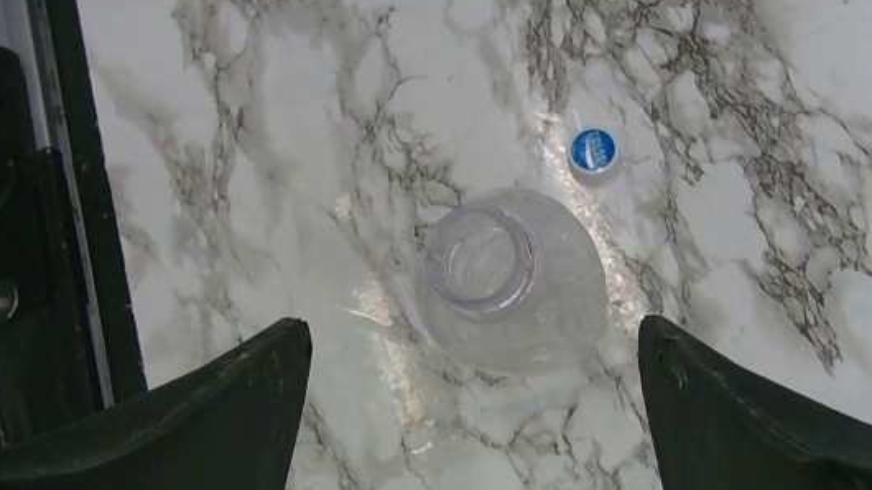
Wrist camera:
(1) Would a 10 millimetres slot accommodate the blue-topped white cap widthwise? Return a boolean.
Solution: false
